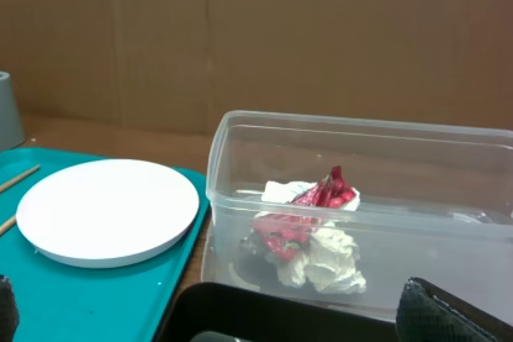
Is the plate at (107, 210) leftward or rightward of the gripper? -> left
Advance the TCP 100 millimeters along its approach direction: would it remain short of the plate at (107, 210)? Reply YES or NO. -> YES
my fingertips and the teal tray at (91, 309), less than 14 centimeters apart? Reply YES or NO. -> NO
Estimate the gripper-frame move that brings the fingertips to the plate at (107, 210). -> 107 millimeters left, 167 millimeters down and 295 millimeters forward
